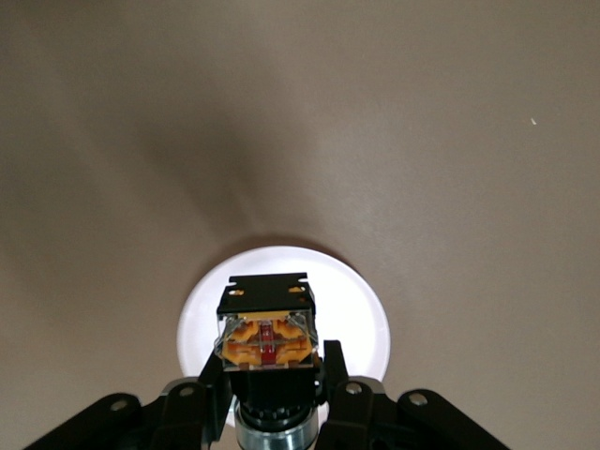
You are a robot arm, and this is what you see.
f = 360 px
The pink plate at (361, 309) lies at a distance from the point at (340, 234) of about 70 mm.
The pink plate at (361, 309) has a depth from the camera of 324 mm.
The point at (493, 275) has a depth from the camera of 327 mm.
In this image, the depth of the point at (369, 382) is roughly 127 mm.
